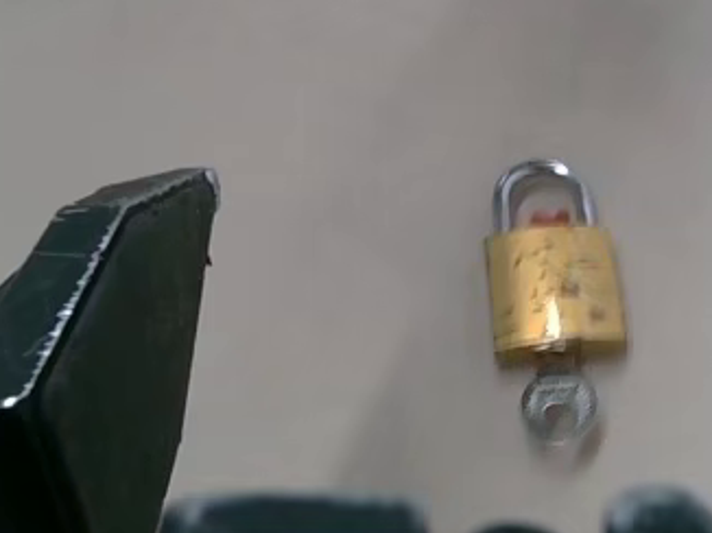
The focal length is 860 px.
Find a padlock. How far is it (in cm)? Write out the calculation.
Location: (551, 267)
Endpoints: (487, 265), (615, 255)
Size in pixels = √((615 - 487)² + (265 - 255)²) = 128 px
Physical size ≈ 2.2 cm
Distance = focal length × physical size / size in pixels = 860 × 2.2 / 128 = 14.8 cm
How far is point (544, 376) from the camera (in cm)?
14.0
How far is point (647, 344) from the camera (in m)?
0.14
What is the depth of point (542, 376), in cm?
14.0
